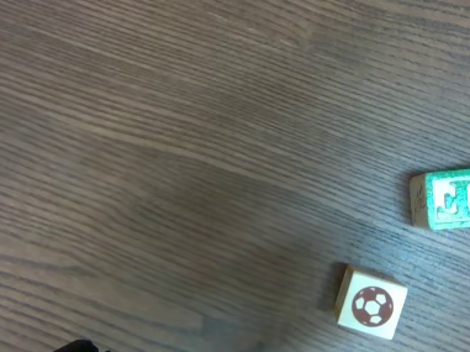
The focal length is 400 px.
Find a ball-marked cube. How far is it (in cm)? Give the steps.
Pixel: (370, 301)
Endpoints: (339, 293), (401, 311)
Size in the image = sqrt((401 - 339)^2 + (311 - 293)^2) = 65 px
Physical size ≈ 3.3 cm
Distance = focal length * physical size / size in the image = 400 * 3.3 / 65 = 20.3 cm
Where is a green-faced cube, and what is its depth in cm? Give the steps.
Pixel: (447, 192)
Endpoints: (445, 172), (450, 227)
Size in the image = sqrt((450 - 445)^2 + (227 - 172)^2) = 55 px
Physical size ≈ 2.9 cm
Distance = focal length * physical size / size in the image = 400 * 2.9 / 55 = 21.1 cm
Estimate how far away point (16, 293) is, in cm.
24.4
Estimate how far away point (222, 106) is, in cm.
24.0
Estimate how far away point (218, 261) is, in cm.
24.2
